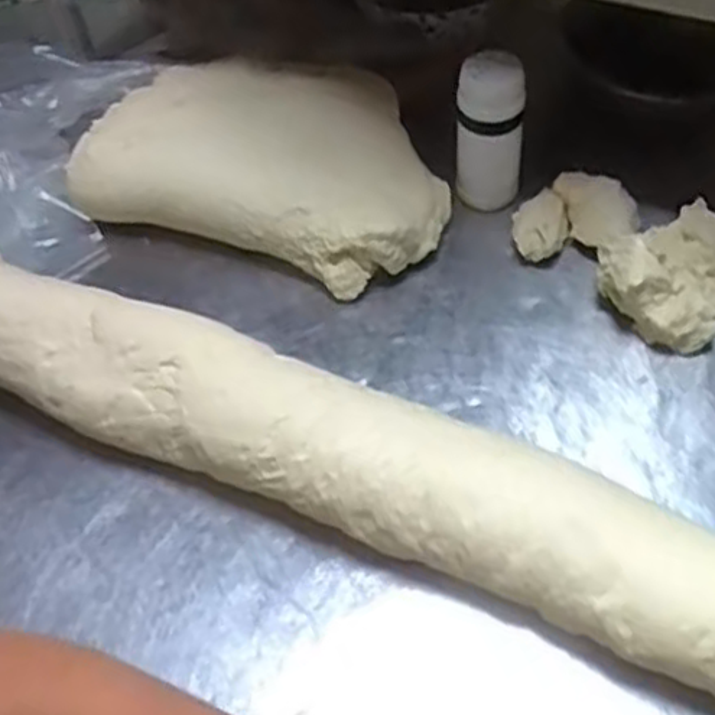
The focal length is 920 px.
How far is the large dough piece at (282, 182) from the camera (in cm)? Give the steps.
Opposite edges: (108, 107), (449, 218)
Real span ≈ 36.2 cm
Span in pixels = sqrt((449 - 108)^2 + (218 - 107)^2) = 359 px
Distance from the camera = focal length * real span / span in pixels = 920 * 36.2 / 359 = 92.8 cm
